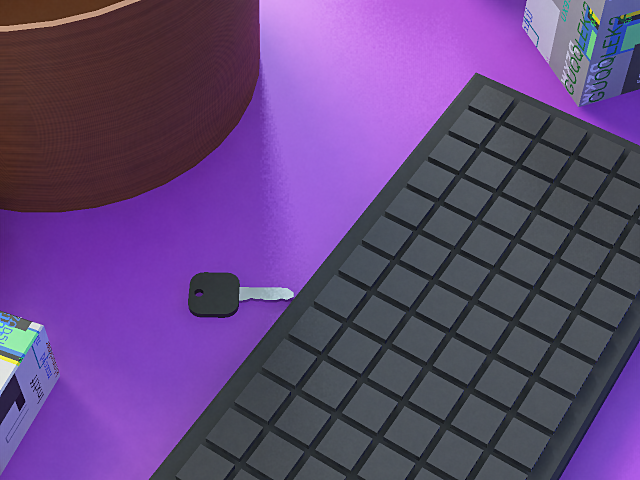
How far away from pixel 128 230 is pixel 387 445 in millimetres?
161

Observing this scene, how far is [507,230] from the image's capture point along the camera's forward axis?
1.732ft

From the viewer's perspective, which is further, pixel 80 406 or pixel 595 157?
pixel 595 157

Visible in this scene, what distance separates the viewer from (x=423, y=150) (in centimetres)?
55.9

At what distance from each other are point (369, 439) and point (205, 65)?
0.587 feet

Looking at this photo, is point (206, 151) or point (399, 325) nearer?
point (399, 325)

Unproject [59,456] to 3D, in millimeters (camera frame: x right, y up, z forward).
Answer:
(-103, -86, 481)

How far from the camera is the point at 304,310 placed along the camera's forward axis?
50.6 cm

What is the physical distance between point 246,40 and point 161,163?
0.227 feet

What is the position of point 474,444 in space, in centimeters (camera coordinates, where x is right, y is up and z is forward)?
(6.0, -7.9, 46.9)

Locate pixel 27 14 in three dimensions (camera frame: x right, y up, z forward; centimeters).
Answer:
(-15.1, 11.6, 62.7)

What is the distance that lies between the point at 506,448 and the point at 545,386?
0.04 metres

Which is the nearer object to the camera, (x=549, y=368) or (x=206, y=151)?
(x=549, y=368)

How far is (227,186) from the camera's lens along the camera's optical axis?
0.56 meters

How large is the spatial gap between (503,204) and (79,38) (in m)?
0.20

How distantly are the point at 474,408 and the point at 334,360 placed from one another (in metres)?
0.06

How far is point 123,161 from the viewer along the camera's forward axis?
538mm

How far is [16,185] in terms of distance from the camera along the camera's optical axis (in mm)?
538

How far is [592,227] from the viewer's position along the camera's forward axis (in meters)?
0.53

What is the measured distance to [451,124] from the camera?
0.57 metres

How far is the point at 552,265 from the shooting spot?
520 mm
